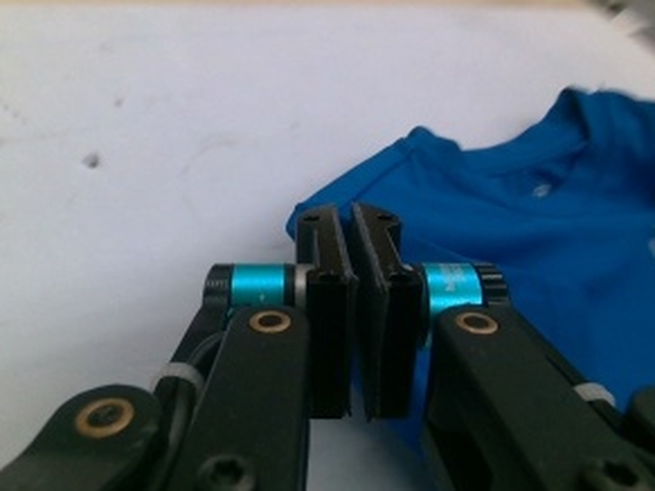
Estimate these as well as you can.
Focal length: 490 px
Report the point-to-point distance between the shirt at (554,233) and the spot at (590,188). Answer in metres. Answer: It comes to 0.063 m.
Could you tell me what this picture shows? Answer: A black robotic gripper with shiny turquoise parts is held over a blue shirt lying on a pale, slightly marked surface.
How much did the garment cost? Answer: Can't tell from the photo.
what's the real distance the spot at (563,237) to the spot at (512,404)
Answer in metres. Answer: That's roughly 0.180 m.
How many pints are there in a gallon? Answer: There are 8 pints in a gallon.
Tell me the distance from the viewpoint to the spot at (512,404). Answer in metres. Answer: Looks like 0.060 m.
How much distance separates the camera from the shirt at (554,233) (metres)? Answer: Somewhere near 0.217 m.
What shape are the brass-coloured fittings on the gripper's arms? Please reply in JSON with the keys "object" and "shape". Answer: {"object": "brass-coloured fittings", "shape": "ring"}
